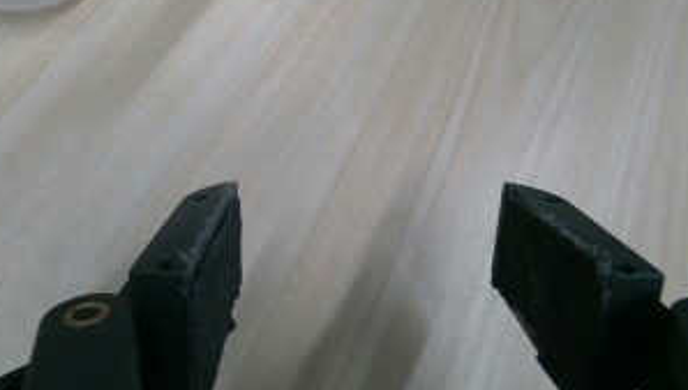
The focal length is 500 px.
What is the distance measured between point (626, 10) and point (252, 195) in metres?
0.149

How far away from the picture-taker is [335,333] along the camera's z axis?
121 millimetres

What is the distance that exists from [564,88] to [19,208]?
0.522 feet

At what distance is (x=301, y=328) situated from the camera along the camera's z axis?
120 millimetres

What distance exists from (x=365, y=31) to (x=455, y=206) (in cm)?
6.1

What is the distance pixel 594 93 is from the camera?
16.4 cm

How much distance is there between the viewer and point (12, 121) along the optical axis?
0.404ft

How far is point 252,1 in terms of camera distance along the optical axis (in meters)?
0.150

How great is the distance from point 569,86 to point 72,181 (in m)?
0.149

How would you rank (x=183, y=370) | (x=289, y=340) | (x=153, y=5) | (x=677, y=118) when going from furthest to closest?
(x=677, y=118) > (x=153, y=5) > (x=289, y=340) > (x=183, y=370)

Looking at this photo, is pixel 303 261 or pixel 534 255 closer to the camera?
pixel 534 255

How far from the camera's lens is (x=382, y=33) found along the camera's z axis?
0.156 m

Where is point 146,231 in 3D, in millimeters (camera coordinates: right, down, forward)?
(-48, 9, 121)

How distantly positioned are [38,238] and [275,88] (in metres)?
0.072

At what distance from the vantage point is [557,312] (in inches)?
2.85

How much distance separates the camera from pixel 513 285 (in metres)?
0.085

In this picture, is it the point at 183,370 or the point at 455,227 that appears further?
the point at 455,227

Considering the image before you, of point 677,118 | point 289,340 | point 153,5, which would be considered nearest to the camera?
point 289,340

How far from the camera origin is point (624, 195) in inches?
5.97

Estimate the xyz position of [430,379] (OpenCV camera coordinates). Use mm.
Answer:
(21, 45, 122)

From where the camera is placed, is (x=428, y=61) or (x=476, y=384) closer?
(x=476, y=384)

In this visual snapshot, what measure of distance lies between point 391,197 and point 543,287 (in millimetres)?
65

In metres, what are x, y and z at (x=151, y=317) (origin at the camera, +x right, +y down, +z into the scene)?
(-0.025, 0.016, 0.065)
